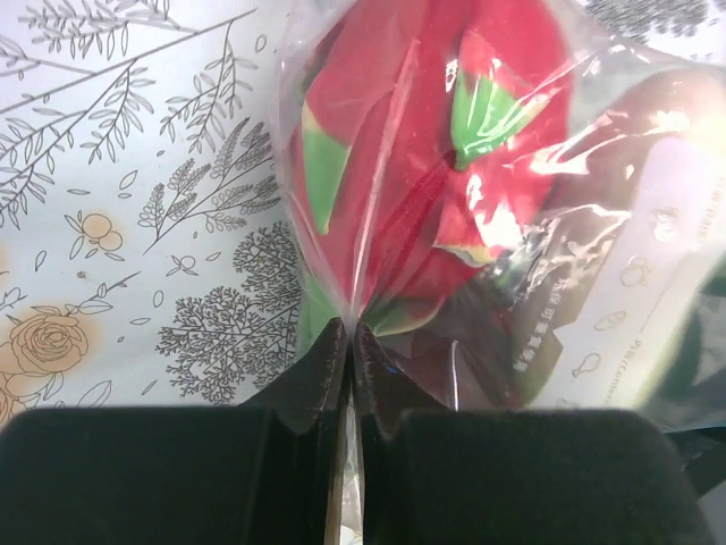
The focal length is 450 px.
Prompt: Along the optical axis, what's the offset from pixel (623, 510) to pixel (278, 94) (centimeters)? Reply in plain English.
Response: About 14.7 centimeters.

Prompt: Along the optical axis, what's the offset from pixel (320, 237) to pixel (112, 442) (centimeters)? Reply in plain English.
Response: About -10.1 centimeters.

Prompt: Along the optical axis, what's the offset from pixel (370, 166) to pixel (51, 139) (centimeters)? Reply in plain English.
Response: About 3.2 centimeters.

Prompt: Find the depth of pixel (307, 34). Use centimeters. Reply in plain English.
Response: About 17.1 centimeters from the camera.

